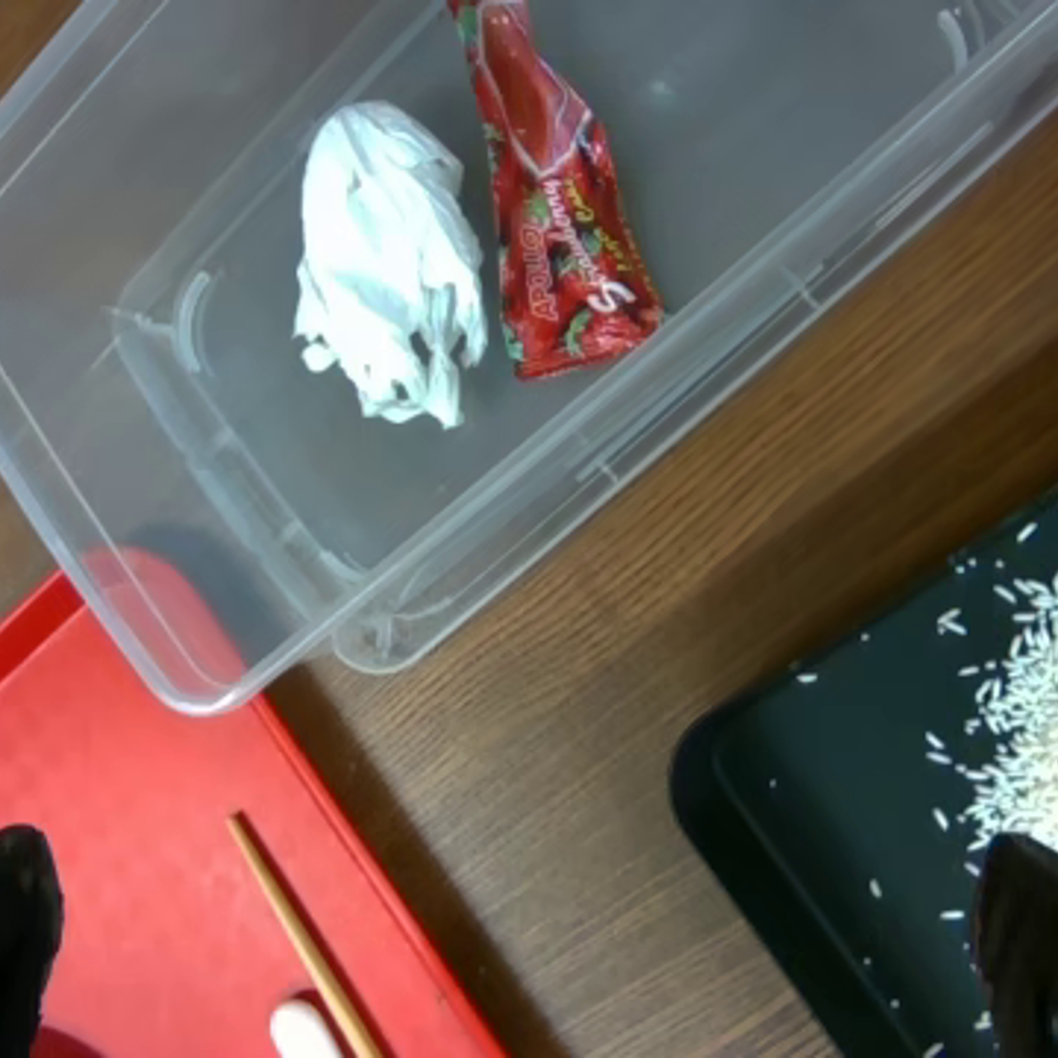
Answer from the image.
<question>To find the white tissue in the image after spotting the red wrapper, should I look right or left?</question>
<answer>left</answer>
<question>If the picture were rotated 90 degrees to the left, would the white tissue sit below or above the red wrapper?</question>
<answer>below</answer>
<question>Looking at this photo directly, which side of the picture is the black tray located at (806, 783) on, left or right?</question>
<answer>right</answer>
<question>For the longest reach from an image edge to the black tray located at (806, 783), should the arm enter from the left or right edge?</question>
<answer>left</answer>
